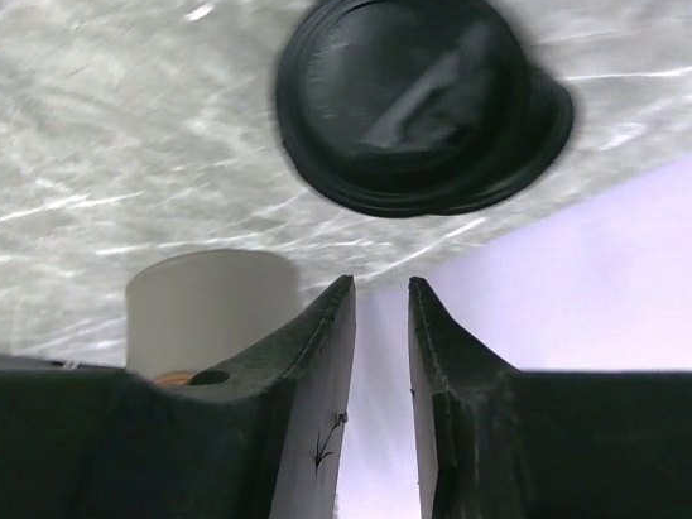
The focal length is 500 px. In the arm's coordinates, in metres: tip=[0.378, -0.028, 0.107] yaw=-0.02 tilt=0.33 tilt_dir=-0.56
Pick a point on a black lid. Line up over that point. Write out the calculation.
Black lid: pixel (404, 76)
Where the gripper would land: (332, 115)
Error right in the image: about 0.028 m
Error up in the image: about 0.010 m
Image right, in the arm's axes = (cos(yaw), sin(yaw)) = (cos(-0.02), sin(-0.02)) = (1.000, -0.020)
Image up, in the arm's axes = (-sin(yaw), cos(yaw)) = (0.020, 1.000)
Move = error right * image right + error up * image up = 0.028 * (1.000, -0.020) + 0.010 * (0.020, 1.000) = (0.028, 0.009) m
New position = tip + move = (0.378, -0.028) + (0.028, 0.009) = (0.406, -0.019) m
Length of the move = sqrt(0.028^2 + 0.009^2) = 0.029 m
Lined up before moving (within 0.02 m)? 0.029 >= 0.02, so no
